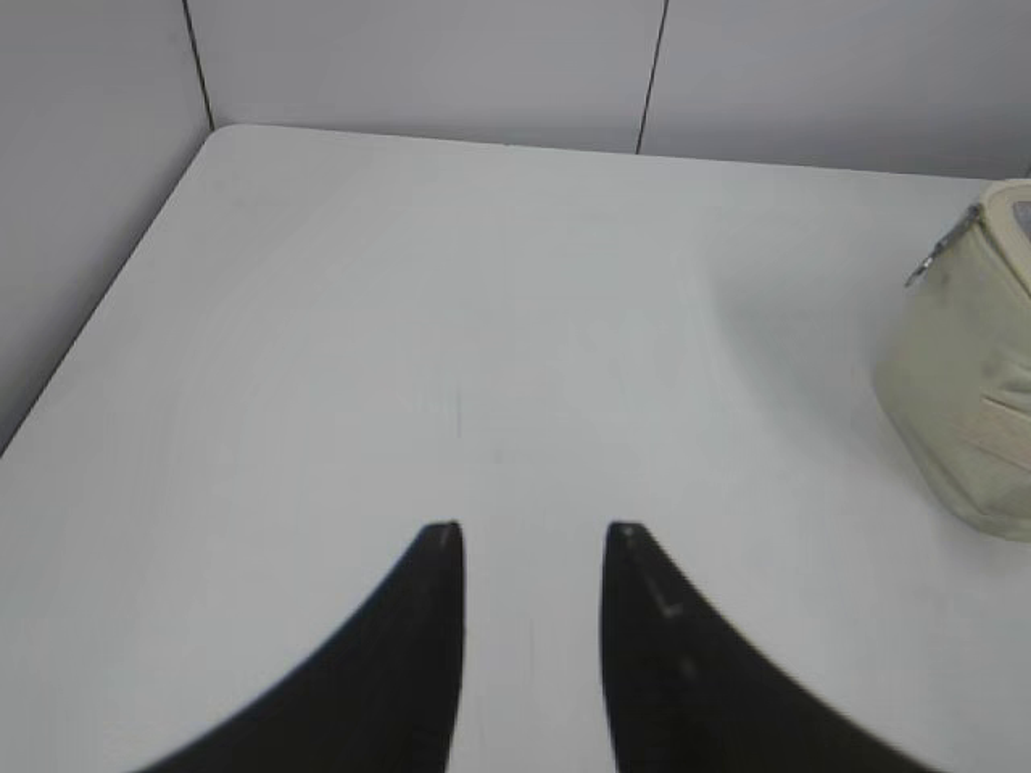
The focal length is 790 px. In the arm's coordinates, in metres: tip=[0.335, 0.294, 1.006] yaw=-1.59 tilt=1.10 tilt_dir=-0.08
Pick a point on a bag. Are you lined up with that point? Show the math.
Bag: at (967, 401)
Spot straight below the gripper: below the image
Offset right in the image ~ 0.246 m
Offset up in the image ~ 0.205 m
Image right, in the arm's axes = (cos(yaw), sin(yaw)) = (cos(-1.59), sin(-1.59)) = (-0.019, -1.000)
Image up, in the arm's axes = (-sin(yaw), cos(yaw)) = (1.000, -0.019)
Move = offset right * image right + offset up * image up = 0.246 * (-0.019, -1.000) + 0.205 * (1.000, -0.019) = (0.200, -0.250) m
Target = tip + move = (0.335, 0.294) + (0.200, -0.250) = (0.535, 0.044) m
Length of the move = sqrt(0.200**2 + (-0.250)**2) = 0.320 m
Lined up (within 0.02 m)? 0.320 >= 0.02, so no
